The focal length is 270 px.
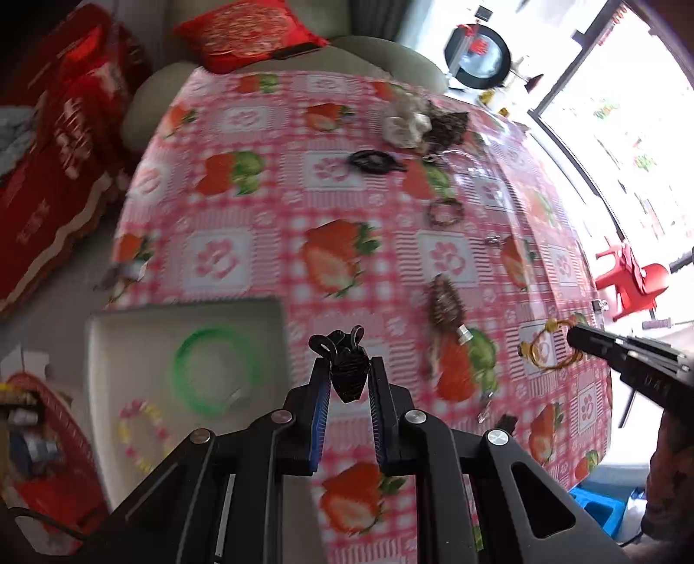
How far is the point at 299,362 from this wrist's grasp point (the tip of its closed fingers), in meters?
0.111

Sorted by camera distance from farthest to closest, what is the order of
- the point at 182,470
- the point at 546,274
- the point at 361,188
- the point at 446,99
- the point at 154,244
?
the point at 446,99, the point at 546,274, the point at 361,188, the point at 154,244, the point at 182,470

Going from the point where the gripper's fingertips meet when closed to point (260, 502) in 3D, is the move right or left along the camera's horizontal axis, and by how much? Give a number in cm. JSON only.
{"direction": "left", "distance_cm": 1.9}

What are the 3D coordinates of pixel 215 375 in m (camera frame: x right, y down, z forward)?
(-0.116, 0.069, 0.205)

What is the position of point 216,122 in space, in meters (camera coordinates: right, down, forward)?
(-0.202, -0.262, 0.304)

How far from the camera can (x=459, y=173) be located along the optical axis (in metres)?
0.353

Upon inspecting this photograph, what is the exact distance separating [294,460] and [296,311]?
18.8 cm

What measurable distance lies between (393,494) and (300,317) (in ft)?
0.644

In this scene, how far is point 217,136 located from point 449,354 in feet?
1.339

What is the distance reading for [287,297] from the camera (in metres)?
0.246

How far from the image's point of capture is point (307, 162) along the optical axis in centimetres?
30.2

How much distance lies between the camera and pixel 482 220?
33.0 cm

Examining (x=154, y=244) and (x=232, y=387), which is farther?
(x=154, y=244)

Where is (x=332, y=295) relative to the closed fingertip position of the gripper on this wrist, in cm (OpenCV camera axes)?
(-1.6, -3.6, 12.4)

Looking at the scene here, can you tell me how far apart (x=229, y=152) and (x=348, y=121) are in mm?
183

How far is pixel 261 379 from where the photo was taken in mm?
213

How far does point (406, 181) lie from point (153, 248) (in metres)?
0.320

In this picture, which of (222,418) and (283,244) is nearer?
(222,418)

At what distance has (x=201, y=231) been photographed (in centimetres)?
25.0

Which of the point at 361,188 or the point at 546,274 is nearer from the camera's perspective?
the point at 361,188

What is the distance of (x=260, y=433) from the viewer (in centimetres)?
6.6

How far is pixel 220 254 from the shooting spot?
0.246m

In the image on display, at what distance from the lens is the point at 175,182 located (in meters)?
0.262

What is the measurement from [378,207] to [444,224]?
0.085 m

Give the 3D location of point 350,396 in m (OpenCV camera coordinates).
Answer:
(0.000, 0.051, 0.130)

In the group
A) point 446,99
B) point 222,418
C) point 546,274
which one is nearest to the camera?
point 222,418

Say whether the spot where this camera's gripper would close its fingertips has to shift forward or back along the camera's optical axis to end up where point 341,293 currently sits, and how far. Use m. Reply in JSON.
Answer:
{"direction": "forward", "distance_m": 0.126}
